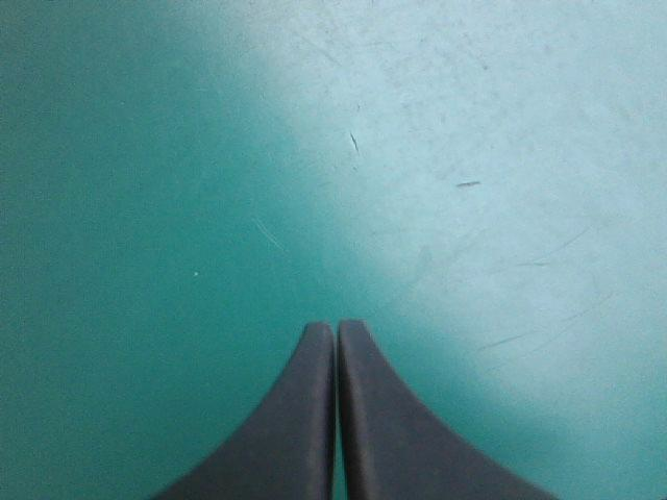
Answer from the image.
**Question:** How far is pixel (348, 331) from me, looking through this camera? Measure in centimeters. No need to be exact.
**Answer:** 11 centimetres

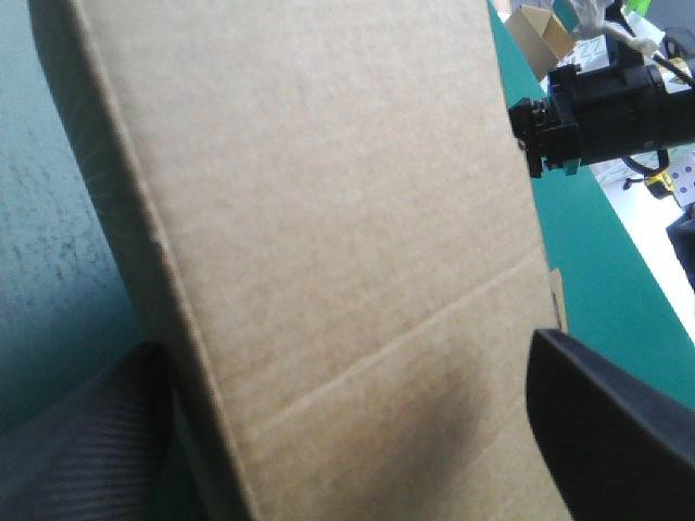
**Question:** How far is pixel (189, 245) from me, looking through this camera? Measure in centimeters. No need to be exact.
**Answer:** 10 centimetres

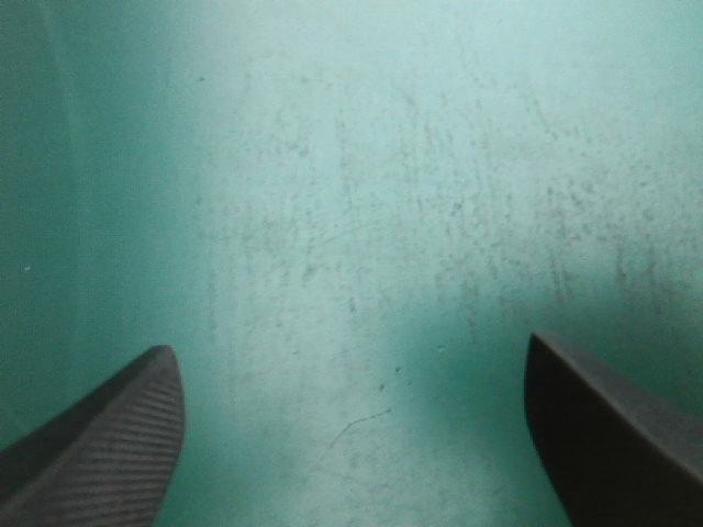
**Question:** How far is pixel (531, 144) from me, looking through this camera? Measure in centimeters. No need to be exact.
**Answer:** 38 centimetres

